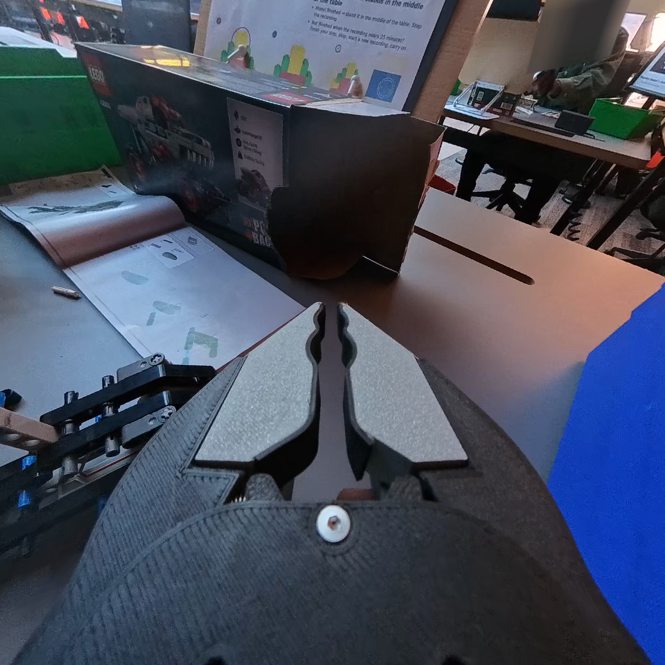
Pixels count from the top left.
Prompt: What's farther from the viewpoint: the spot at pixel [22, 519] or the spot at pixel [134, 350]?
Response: the spot at pixel [134, 350]

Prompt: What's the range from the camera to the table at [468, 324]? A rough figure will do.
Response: about 28 cm

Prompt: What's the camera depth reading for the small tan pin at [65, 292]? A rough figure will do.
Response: about 24 cm

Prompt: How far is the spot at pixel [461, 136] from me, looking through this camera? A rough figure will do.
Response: about 143 cm

